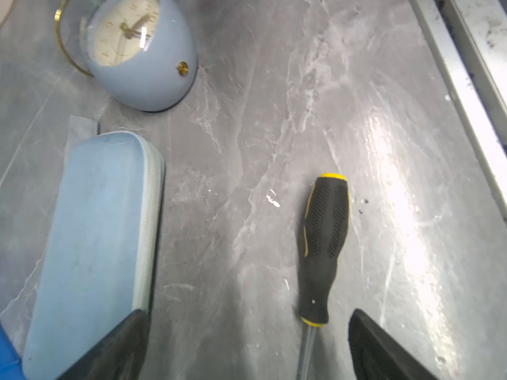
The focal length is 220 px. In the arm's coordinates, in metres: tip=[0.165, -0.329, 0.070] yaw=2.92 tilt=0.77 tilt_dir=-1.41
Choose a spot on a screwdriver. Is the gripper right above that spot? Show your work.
Screwdriver: pixel (325, 227)
Where the gripper would land: (279, 296)
Gap right in the image ≈ 0.033 m
Gap up in the image ≈ 0.040 m
Image right, in the arm's axes = (cos(yaw), sin(yaw)) = (cos(2.92), sin(2.92)) = (-0.976, 0.220)
Image up, in the arm's axes = (-sin(yaw), cos(yaw)) = (-0.220, -0.976)
Move = gap right × image right + gap up × image up = 0.033 × (-0.976, 0.220) + 0.040 × (-0.220, -0.976) = (-0.041, -0.032) m
Goal = tip + move = (0.165, -0.329) + (-0.041, -0.032) = (0.124, -0.361) m
Distance to move = √((-0.041)² + (-0.032)²) = 0.052 m
Lined up (within 0.02 m)? 0.052 ≥ 0.02, so no
